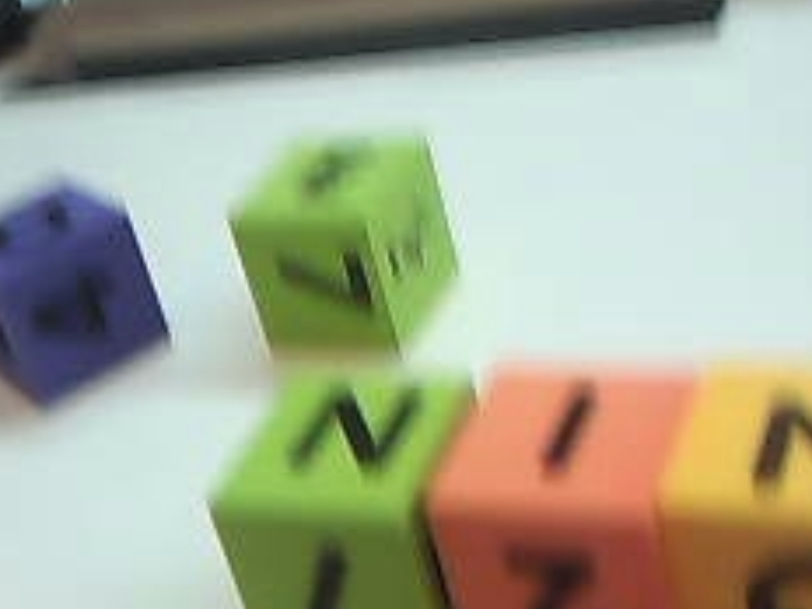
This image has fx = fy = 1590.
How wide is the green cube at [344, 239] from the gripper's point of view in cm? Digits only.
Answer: 7.1
